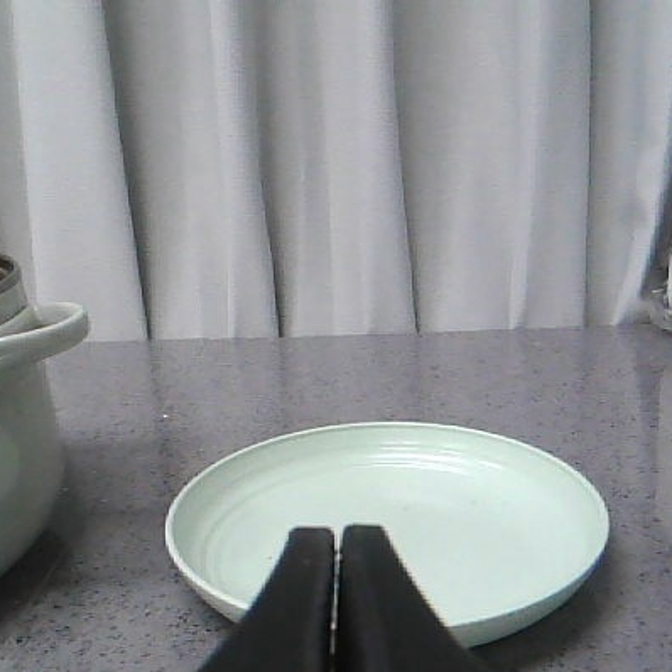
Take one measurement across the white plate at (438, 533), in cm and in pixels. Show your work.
Physical span ≈ 19.0 cm
Endpoints: (173, 503), (599, 552)
Span in the image = √((599 - 173)² + (552 - 503)²) = 429 px
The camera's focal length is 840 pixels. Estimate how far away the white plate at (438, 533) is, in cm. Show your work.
Depth = focal length · physical span / span in the image = 840 · 19.0 / 429 = 37.2 cm
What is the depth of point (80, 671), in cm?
32.3
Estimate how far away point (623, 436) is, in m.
0.52
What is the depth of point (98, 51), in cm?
69.7
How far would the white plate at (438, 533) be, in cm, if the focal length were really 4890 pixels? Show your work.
Depth = focal length · physical span / span in the image = 4890 · 19.0 / 429 = 216.6 cm
